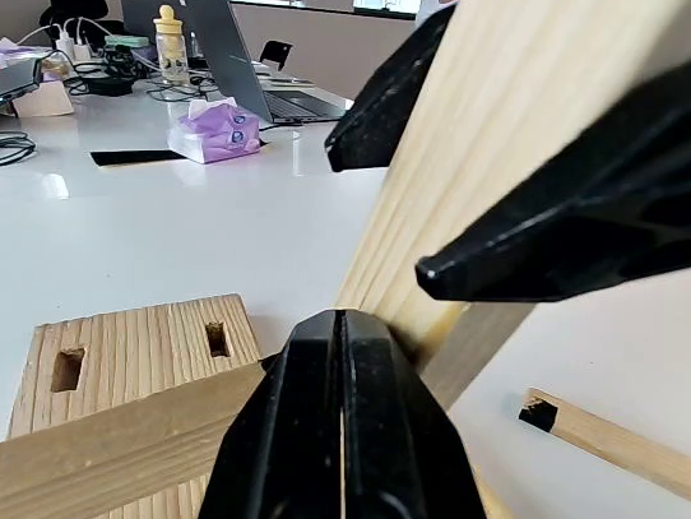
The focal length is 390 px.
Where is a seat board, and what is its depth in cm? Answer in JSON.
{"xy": [151, 347], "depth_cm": 23.9}
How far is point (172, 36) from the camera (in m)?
1.06
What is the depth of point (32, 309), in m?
0.30
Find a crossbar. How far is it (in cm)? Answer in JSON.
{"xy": [101, 454], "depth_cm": 9.6}
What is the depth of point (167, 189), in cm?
51.1
